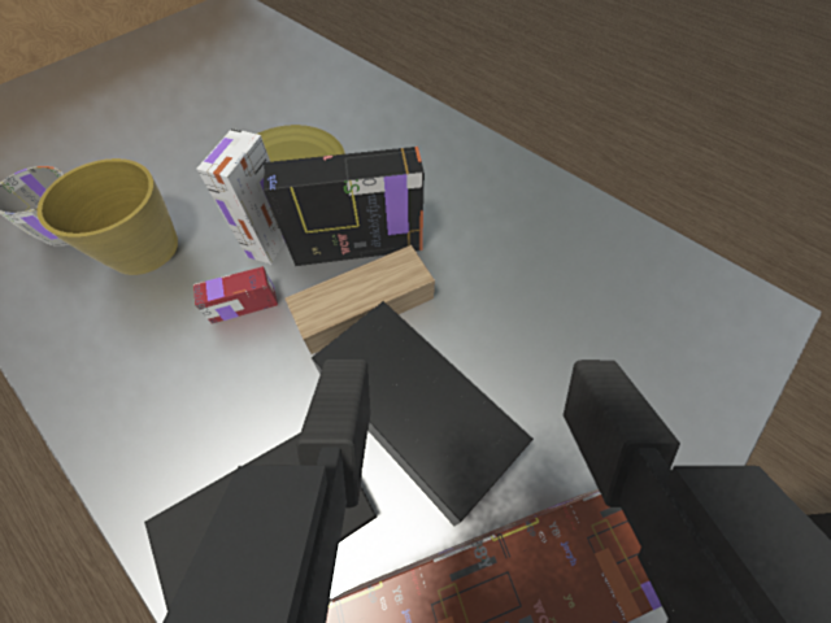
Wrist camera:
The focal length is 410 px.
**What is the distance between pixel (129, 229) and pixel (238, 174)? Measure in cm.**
13.0

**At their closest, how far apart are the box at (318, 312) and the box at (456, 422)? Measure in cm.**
1.1

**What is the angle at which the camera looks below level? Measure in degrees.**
60

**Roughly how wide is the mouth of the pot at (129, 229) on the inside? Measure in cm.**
10.0

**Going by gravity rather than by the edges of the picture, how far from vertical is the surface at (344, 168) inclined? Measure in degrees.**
90

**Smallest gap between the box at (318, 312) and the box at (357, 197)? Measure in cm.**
1.9

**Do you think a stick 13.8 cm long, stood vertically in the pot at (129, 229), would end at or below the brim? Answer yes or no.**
no

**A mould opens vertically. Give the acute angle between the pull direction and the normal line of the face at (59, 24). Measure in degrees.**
90

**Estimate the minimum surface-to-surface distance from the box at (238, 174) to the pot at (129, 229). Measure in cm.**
7.1

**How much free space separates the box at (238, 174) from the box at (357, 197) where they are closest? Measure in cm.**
1.1

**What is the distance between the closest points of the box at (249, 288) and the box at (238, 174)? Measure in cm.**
3.2

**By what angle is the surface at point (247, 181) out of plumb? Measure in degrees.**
0

